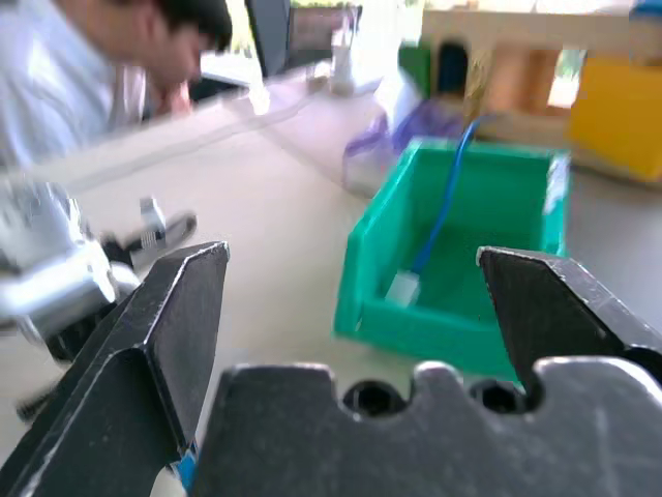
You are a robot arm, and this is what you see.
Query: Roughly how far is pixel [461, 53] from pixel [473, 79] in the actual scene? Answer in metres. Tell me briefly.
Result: Straight-line distance, pixel [461, 53] to pixel [473, 79]: 0.040 m.
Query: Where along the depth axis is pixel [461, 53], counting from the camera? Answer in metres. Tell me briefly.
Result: The depth of pixel [461, 53] is 0.449 m.
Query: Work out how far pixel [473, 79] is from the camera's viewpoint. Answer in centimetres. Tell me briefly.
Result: The depth of pixel [473, 79] is 43.3 cm.
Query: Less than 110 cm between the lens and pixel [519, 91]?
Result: Yes
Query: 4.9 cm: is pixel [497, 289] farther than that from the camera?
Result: Yes
